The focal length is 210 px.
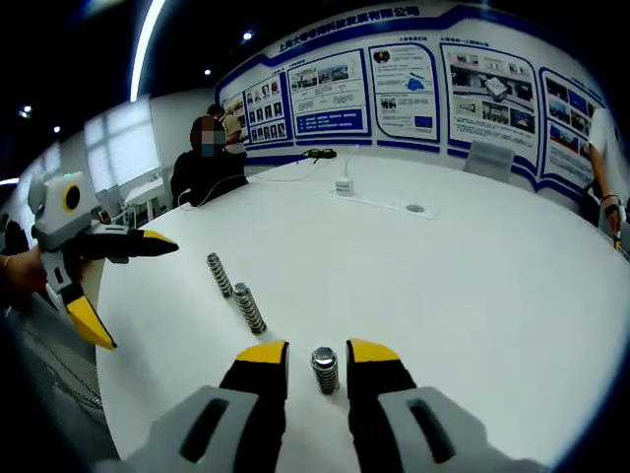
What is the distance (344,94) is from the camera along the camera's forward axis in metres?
1.91

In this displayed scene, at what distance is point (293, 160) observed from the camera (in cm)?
297.9

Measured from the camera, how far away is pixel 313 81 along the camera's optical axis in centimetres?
201.9

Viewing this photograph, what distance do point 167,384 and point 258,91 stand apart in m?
3.73

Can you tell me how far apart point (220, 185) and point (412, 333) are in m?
0.69

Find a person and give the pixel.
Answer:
(207, 163)

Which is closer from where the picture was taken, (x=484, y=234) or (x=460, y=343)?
(x=460, y=343)

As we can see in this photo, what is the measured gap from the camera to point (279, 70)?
218.4 cm

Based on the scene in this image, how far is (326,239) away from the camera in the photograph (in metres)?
0.32

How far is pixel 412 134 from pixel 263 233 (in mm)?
2014

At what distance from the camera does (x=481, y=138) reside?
1.25m

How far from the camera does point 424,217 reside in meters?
0.36

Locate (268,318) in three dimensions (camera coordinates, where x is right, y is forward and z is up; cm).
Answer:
(-5.2, 19.9, -7.7)

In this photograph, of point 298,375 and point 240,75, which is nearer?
point 298,375

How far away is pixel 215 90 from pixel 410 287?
17.404ft

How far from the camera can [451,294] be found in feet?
0.64

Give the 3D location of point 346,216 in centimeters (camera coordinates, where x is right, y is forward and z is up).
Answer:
(5.4, 38.7, 5.2)

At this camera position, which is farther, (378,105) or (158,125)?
(158,125)
